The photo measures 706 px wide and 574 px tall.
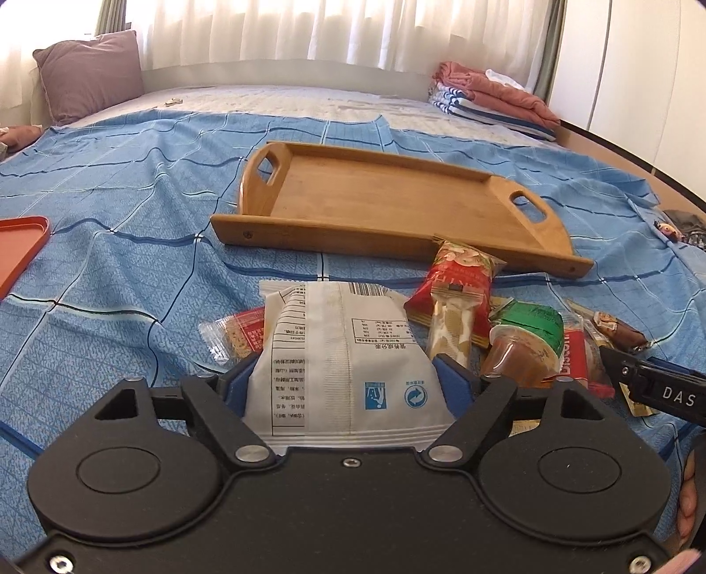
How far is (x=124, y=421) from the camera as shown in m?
0.060

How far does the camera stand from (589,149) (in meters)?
1.064

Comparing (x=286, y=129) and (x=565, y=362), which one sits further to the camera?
(x=286, y=129)

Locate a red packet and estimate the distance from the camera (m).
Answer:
(471, 274), 0.212 m

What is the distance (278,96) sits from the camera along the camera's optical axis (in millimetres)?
1045

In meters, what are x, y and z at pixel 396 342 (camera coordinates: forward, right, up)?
(0.149, 0.020, -0.029)

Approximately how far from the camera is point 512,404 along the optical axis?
0.274ft

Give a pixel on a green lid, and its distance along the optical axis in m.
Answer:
[535,319], 0.178 m

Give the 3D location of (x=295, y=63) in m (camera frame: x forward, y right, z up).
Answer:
(1.347, -0.272, 1.048)

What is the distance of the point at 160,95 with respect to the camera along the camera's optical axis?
1.123 metres

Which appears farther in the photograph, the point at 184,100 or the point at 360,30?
the point at 360,30

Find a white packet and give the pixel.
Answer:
(340, 349)

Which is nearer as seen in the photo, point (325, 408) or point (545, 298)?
point (325, 408)

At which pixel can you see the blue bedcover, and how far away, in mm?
[110, 274], 181 mm

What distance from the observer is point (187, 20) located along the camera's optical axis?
1.096m

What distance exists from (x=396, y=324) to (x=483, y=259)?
0.338 ft

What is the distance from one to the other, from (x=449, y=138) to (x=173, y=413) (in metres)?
0.860

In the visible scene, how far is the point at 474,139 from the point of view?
822 mm

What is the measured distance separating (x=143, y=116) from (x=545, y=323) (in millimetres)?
907

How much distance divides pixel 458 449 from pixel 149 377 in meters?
0.155

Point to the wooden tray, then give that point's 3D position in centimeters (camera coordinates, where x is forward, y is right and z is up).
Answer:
[388, 199], at (36.1, 4.2, 8.9)

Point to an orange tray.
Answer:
(18, 247)

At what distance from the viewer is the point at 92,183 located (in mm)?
337
